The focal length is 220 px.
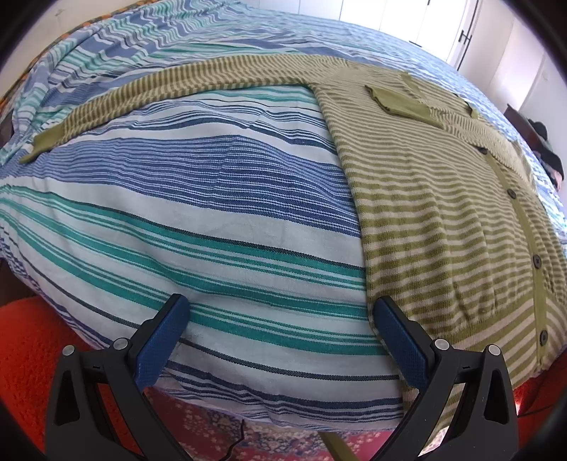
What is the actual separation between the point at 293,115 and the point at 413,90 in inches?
10.48

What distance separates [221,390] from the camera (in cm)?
8.2

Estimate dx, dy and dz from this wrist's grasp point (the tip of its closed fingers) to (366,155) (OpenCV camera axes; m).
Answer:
(0.060, -0.089, 0.007)

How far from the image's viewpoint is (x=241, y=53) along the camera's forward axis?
0.284 meters

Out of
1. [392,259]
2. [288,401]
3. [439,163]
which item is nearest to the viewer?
[288,401]

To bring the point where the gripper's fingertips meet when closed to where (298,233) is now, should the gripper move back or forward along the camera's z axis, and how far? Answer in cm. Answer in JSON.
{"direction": "back", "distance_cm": 2.6}

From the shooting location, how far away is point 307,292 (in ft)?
0.307

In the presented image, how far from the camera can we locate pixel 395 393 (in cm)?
7.8

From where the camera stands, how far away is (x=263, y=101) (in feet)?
0.584

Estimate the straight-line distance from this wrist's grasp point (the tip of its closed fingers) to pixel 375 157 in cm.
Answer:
11.1

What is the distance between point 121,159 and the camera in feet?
0.399

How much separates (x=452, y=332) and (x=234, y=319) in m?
0.118

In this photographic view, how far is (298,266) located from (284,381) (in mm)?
53

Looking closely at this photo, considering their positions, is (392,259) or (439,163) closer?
(392,259)

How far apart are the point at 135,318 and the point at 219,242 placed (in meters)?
0.057

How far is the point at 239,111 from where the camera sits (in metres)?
0.158

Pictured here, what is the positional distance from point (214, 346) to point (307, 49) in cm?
48.9

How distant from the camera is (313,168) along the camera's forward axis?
127 millimetres

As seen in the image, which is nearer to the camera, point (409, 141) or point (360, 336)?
point (360, 336)

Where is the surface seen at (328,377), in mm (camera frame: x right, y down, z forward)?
(21, 64, 81)

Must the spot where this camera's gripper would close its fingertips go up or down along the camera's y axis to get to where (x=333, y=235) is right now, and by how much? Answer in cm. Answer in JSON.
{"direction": "up", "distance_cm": 3.4}

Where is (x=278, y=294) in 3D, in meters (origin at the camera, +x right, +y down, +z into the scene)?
(-0.001, 0.026, 0.092)

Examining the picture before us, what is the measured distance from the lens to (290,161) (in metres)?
0.128

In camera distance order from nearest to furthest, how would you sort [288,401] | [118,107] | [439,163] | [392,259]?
[288,401]
[392,259]
[439,163]
[118,107]

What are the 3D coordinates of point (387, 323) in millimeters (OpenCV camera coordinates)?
(47, 39, 82)

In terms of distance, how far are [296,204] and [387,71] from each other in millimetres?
387

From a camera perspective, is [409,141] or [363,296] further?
[409,141]
